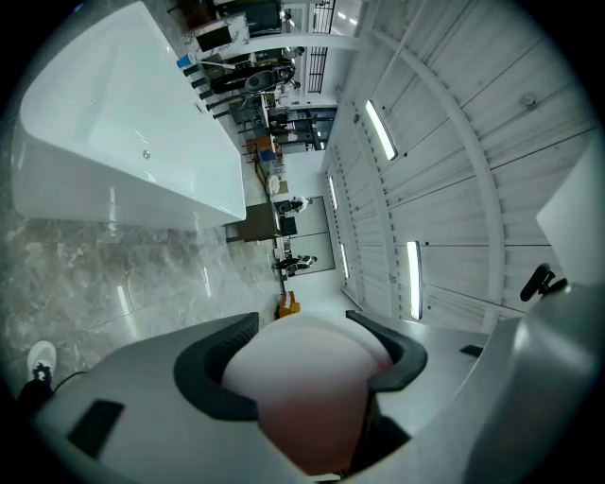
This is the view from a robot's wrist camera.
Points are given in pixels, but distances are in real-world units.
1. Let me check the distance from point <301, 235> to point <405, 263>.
around 3.47 m
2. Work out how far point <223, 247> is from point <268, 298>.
around 2.33 m
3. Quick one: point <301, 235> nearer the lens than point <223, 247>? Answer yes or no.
no
